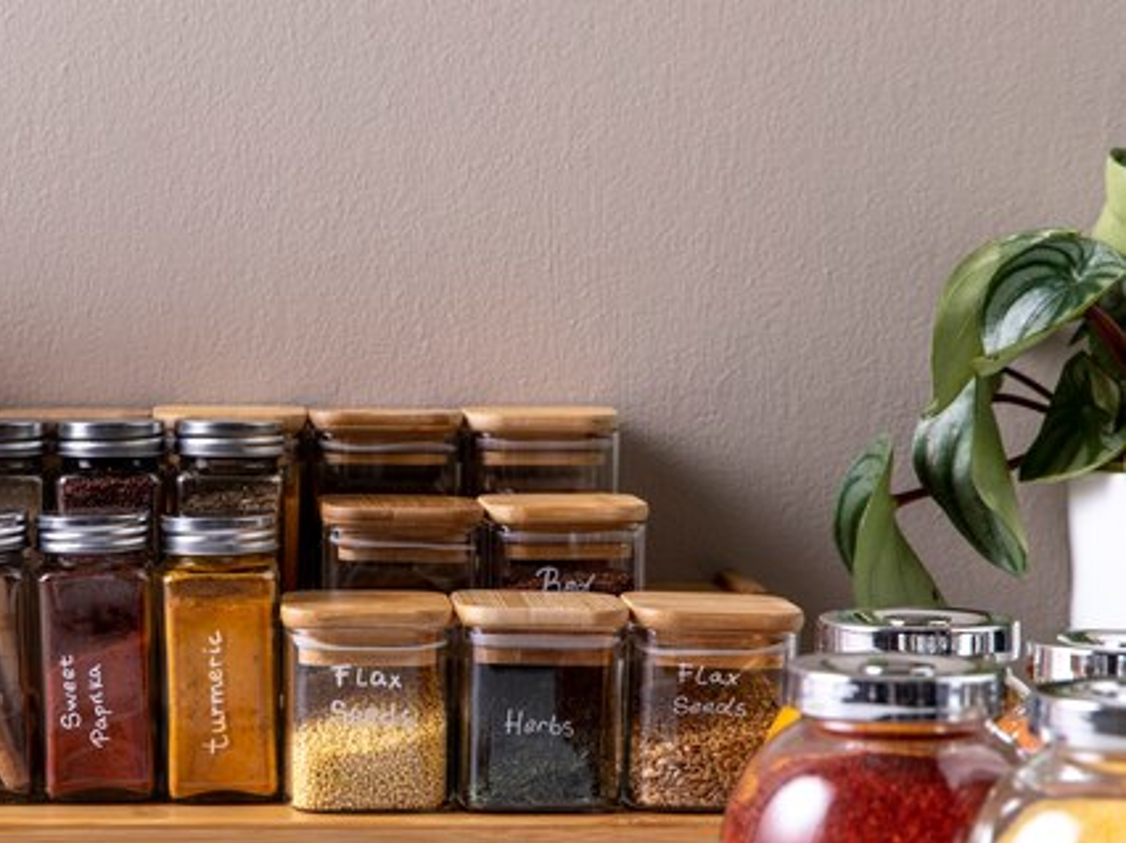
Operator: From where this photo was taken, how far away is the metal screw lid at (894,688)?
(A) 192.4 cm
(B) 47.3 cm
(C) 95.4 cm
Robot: (C)
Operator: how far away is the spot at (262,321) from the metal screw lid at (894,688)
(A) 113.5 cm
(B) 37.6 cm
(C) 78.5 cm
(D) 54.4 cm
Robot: (B)
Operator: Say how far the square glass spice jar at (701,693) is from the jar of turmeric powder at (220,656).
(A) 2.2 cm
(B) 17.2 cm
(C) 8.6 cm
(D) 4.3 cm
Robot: (B)
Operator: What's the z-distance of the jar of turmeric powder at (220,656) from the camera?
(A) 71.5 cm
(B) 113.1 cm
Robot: (B)
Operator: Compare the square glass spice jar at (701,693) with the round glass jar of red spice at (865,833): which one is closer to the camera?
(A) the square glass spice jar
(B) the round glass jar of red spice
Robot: (B)
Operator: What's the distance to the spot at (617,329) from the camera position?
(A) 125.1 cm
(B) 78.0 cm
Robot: (A)
